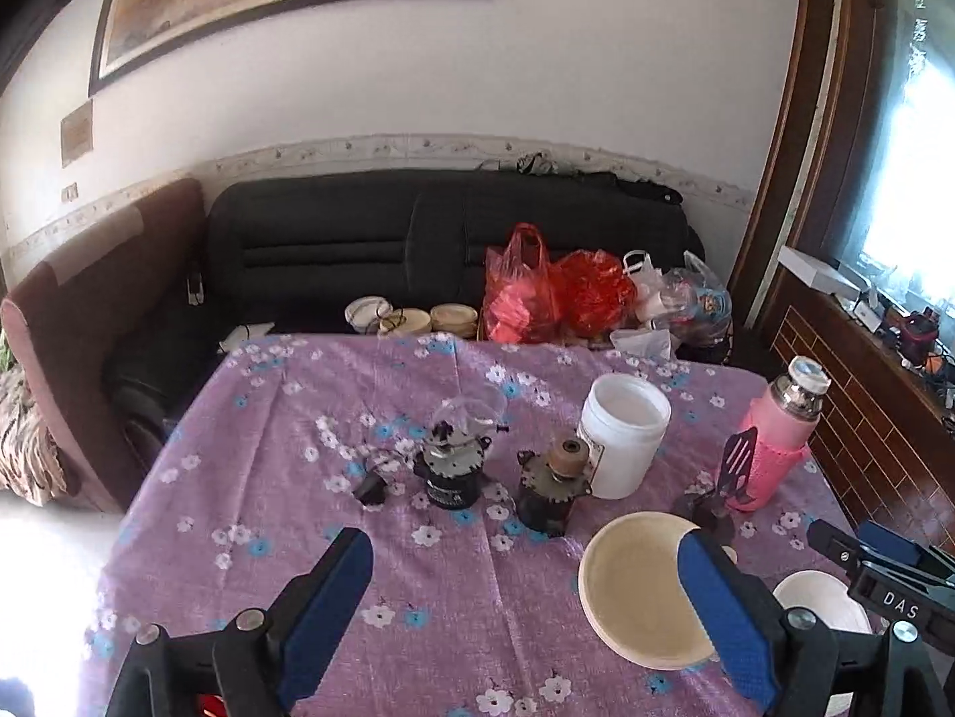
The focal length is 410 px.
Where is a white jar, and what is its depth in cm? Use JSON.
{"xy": [625, 410], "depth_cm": 37.9}
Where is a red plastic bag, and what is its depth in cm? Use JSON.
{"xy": [521, 308], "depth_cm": 104.6}
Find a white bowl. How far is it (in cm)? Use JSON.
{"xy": [636, 604], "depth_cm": 32.6}
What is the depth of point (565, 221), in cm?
123.7
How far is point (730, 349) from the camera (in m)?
1.151
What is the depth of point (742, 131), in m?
1.241
